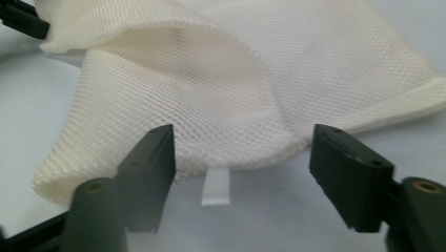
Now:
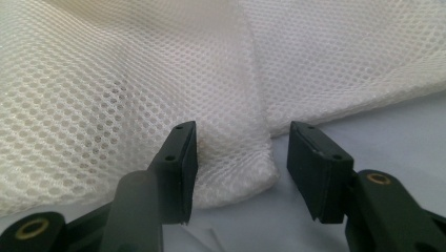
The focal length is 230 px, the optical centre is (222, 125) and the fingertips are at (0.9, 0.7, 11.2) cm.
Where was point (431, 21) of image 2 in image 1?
[408, 66]
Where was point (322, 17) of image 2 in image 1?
[324, 62]
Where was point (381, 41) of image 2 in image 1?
[369, 81]
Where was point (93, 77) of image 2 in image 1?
[157, 102]
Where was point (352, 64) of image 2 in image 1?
[347, 98]
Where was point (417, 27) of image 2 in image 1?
[397, 71]
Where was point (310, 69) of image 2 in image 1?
[315, 102]
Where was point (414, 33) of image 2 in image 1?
[395, 75]
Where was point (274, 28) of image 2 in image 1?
[287, 71]
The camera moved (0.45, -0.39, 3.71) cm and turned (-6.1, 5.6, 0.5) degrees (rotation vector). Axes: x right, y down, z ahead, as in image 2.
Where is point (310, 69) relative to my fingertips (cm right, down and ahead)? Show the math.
Same point in image 1: (315, 102)
Lens distortion: small, but the shift is too small to rely on once the turn is undone
Depth by eye ~ 12.1 cm
Right of the camera = (x - centre x) * depth / focal length = (310 - 222) * 12.1 / 230 = 4.6 cm
Down from the camera = (y - centre y) * depth / focal length = (69 - 125) * 12.1 / 230 = -2.9 cm
From the fingertips = (right, down, depth) - fingertips = (4.6, -2.9, 12.1) - (0.9, 0.7, 11.2) = (3.7, -3.6, 0.9) cm
Would closing now pinch that exact spot? no
